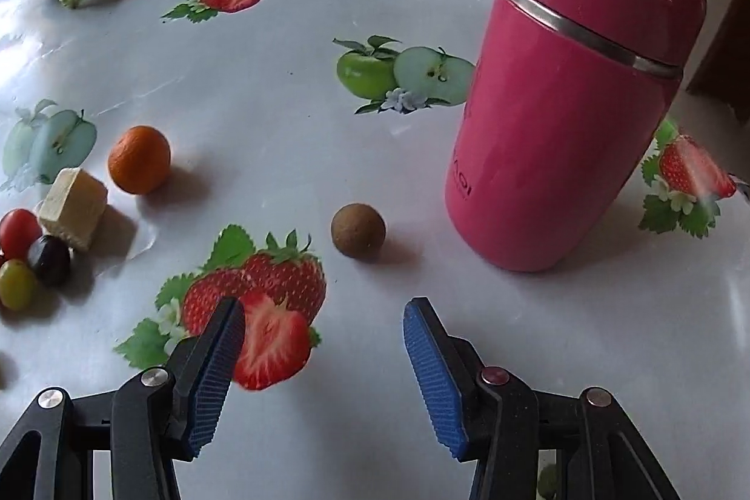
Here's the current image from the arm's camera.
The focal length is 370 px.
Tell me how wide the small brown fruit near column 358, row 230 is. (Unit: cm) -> 2.1
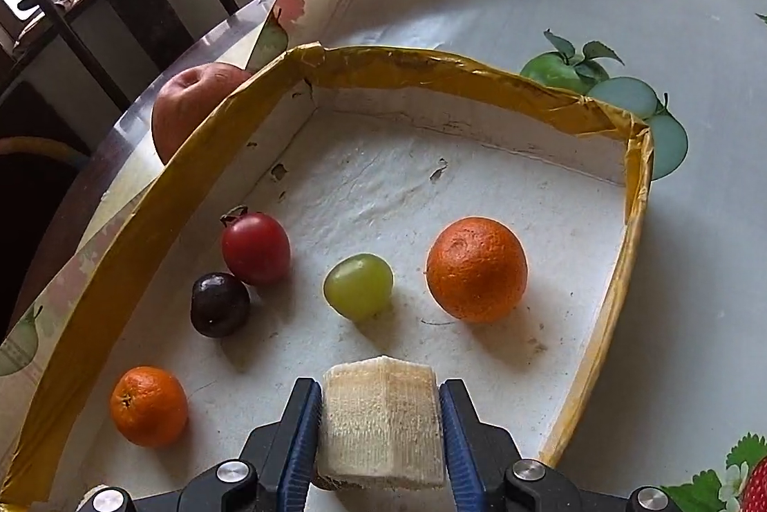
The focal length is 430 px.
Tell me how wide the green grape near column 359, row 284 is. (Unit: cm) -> 2.6
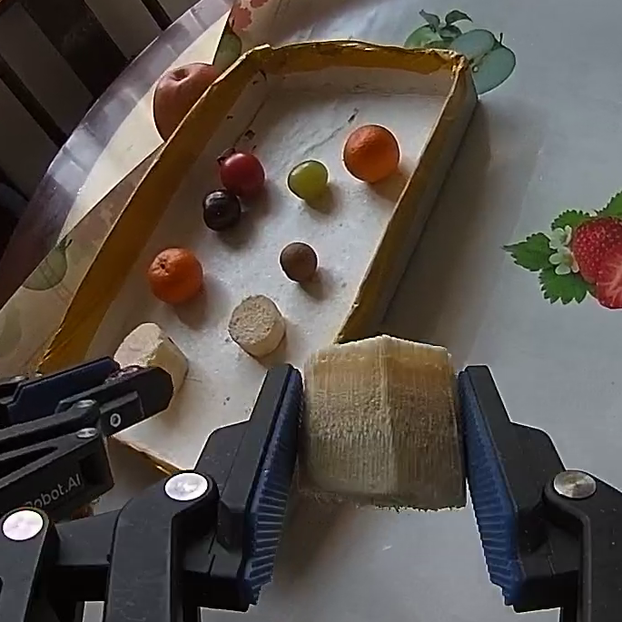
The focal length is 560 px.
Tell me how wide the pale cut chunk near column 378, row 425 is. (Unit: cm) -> 3.1
